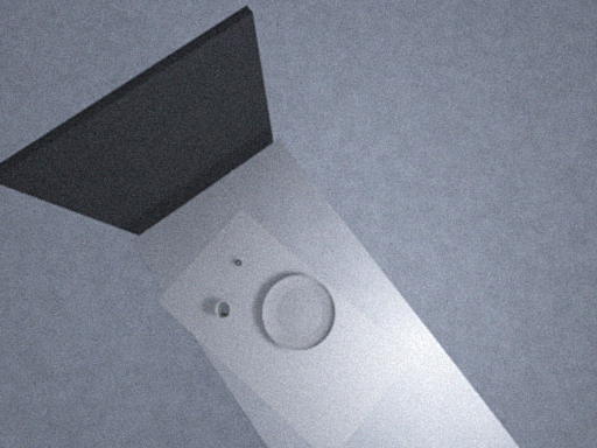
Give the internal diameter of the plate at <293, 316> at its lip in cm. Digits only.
19.8
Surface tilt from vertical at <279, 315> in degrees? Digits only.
87
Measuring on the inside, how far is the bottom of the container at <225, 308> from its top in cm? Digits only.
1.9
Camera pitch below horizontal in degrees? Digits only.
80
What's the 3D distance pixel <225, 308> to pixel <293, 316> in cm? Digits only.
19.0
